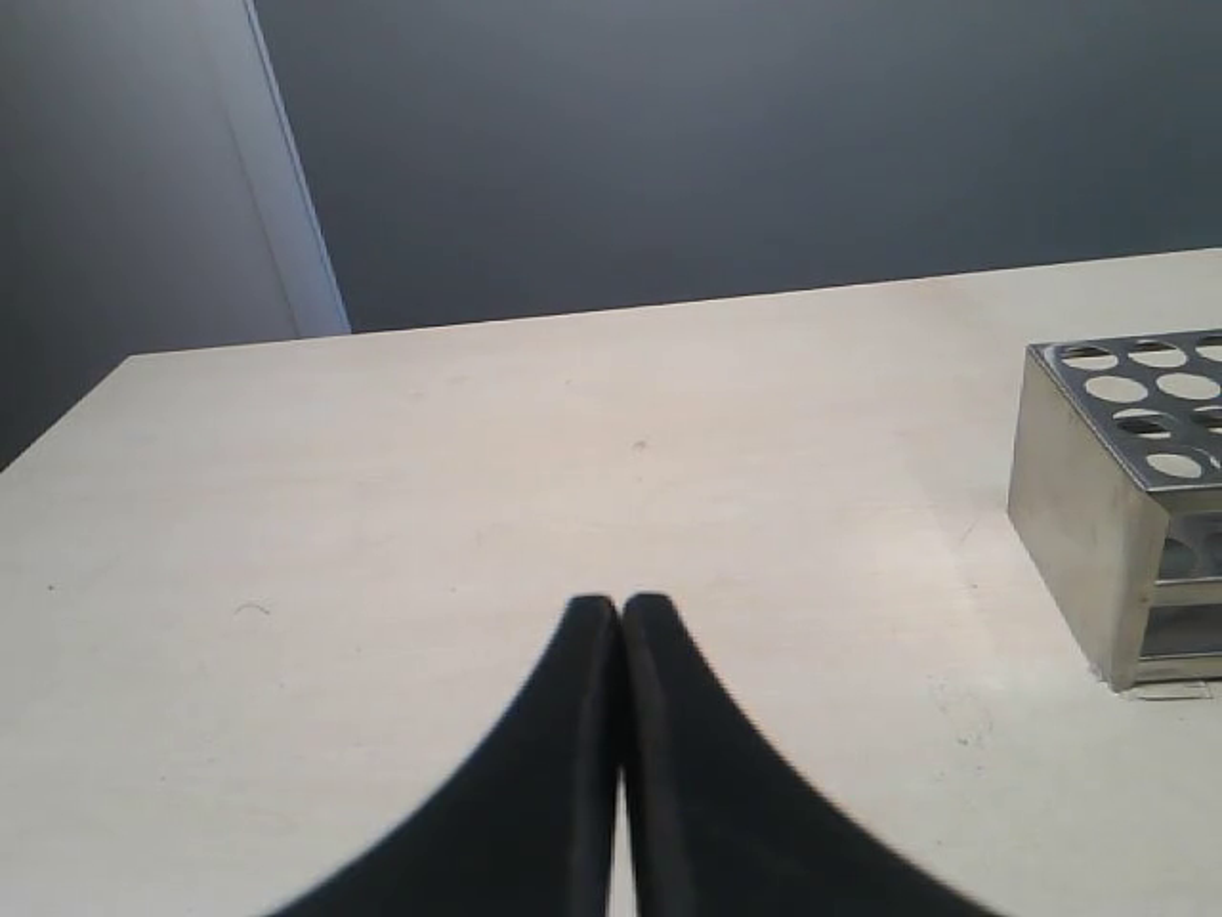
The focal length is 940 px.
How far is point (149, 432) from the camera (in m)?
0.62
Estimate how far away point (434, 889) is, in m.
0.06
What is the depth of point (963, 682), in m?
0.36
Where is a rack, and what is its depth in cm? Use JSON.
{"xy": [1079, 497], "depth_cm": 36.1}
